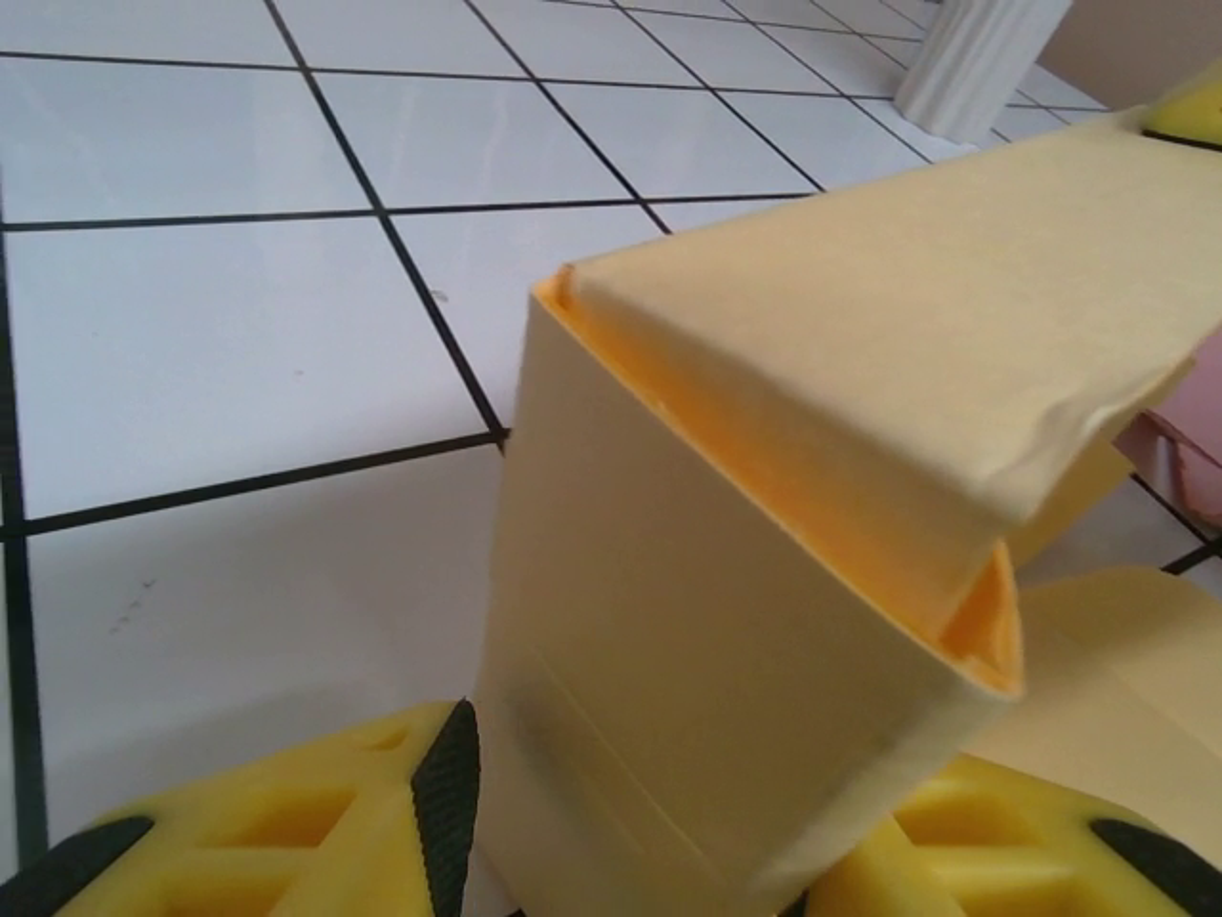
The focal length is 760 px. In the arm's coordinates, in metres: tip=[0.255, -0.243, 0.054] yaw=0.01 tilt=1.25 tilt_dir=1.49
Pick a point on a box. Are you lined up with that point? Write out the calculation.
Box: at (764, 480)
Going straight down, the gripper lands at: (618, 737)
Error right in the picture ≈ -0.005 m, after correcting for the viewing angle (in raw pixels, the point is right of the landing spot)
Error up in the picture ≈ -0.006 m, after correcting for the viewing angle (in raw pixels, the point is above the landing spot)
Picture right, in the arm's axes = (cos(yaw), sin(yaw)) = (cos(0.01), sin(0.01)) = (1.000, 0.010)
Picture up, in the arm's axes = (-sin(yaw), cos(yaw)) = (-0.010, 1.000)
Move = error right × picture right + error up × picture up = -0.005 × (1.000, 0.010) + (-0.006) × (-0.010, 1.000) = (-0.005, -0.006) m
Goal = tip + move = (0.255, -0.243) + (-0.005, -0.006) = (0.250, -0.249) m
Distance to move = √((-0.005)² + (-0.006)²) = 0.008 m
Lined up (within 0.02 m)? 0.008 < 0.02, so yes
